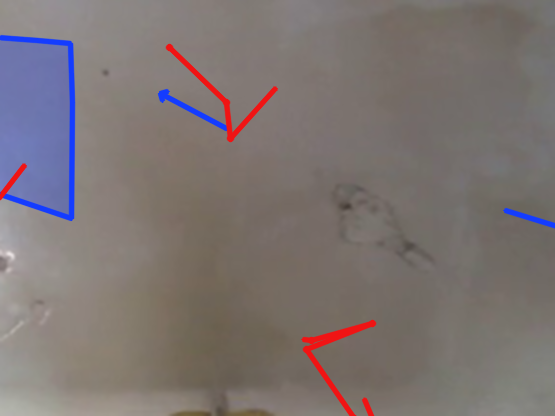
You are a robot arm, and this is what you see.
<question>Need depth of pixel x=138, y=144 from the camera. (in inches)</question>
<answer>That's 3.6 inches.</answer>
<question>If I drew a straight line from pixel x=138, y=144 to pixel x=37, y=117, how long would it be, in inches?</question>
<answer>My estimate is 0.5 inches.</answer>
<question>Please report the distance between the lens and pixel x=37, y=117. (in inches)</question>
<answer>I'd say 3.5 inches.</answer>
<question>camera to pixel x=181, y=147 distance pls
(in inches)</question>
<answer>3.6 inches or so.</answer>
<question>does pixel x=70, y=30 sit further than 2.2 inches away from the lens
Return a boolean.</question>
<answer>True</answer>
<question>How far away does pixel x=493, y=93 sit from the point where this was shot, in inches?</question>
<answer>It's about 3.7 inches away.</answer>
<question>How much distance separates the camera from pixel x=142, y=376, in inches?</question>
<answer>Its depth is about 4.1 inches.</answer>
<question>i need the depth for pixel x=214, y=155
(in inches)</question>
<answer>Roughly 3.7 inches from the viewpoint.</answer>
